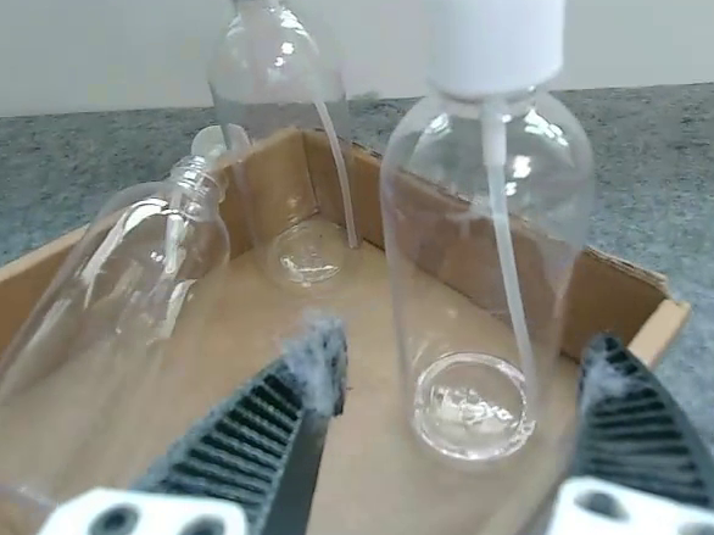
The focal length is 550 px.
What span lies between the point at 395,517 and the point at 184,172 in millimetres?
124

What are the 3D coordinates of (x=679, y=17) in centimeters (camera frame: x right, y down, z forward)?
(16.6, -12.9, 28.1)

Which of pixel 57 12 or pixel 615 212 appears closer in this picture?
pixel 615 212

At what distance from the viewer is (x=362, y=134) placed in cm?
29.4

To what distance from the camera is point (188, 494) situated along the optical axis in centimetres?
8.0

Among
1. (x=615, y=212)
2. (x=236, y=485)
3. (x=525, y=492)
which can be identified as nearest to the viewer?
(x=236, y=485)

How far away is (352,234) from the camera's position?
0.22 m

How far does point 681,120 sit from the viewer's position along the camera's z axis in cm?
27.2

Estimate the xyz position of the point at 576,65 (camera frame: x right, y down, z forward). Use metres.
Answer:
(0.121, -0.111, 0.302)

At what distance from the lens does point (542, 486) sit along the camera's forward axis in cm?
10.7

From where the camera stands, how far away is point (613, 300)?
0.15 m

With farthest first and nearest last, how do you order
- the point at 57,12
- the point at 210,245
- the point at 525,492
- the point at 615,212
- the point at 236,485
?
the point at 57,12 → the point at 615,212 → the point at 210,245 → the point at 525,492 → the point at 236,485

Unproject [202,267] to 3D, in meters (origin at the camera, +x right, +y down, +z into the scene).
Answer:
(-0.053, 0.000, 0.190)

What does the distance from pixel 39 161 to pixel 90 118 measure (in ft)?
0.16

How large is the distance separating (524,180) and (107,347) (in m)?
0.14

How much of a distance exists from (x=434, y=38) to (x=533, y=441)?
0.371 ft

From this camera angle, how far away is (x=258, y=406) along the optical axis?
9.6cm

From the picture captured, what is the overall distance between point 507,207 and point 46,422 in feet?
0.50

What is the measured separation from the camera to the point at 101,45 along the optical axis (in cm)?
32.0

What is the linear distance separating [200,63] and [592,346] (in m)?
0.29

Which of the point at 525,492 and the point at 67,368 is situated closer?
the point at 525,492

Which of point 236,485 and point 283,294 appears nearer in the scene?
point 236,485

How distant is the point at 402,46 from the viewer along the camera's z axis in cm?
30.5
